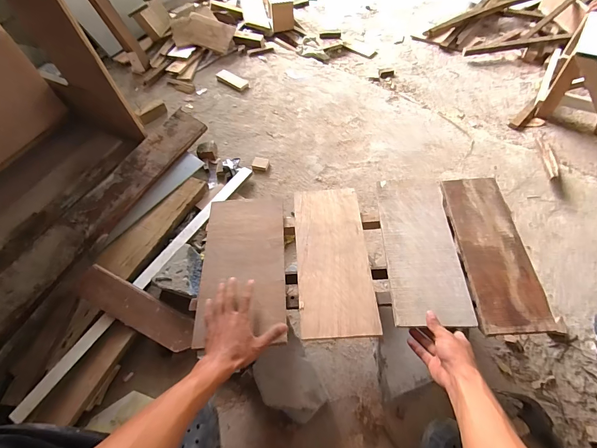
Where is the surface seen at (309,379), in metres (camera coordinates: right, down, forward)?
(0.024, 0.329, 0.668)

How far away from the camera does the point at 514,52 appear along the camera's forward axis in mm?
1398

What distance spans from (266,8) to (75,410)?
1.875 metres

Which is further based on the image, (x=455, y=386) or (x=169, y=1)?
(x=169, y=1)

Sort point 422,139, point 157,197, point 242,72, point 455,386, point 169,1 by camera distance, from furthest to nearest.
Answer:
point 169,1 > point 242,72 > point 422,139 > point 157,197 > point 455,386

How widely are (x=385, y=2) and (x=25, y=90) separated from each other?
1757 millimetres

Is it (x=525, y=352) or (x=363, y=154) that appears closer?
(x=525, y=352)

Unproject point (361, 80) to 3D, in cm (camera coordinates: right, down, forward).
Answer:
(26.3, -60.1, 133.7)

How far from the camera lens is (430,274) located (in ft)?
2.079

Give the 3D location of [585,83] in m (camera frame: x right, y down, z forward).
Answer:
(0.926, -0.454, 1.024)

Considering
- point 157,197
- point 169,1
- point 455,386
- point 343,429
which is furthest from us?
point 169,1

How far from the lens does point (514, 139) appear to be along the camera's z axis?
1.124 m

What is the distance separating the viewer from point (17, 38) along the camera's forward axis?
133.4cm

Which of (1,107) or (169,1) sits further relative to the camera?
(169,1)

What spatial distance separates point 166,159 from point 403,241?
80.7cm

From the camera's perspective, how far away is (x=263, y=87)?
1352mm

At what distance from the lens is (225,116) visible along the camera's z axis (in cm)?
127.6

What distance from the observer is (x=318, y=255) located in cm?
67.6

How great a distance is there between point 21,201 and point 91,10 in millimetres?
921

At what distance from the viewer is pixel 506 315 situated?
1.910 ft

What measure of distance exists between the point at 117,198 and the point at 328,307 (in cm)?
73.7

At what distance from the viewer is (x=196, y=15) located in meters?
1.529

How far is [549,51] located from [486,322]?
1.450m
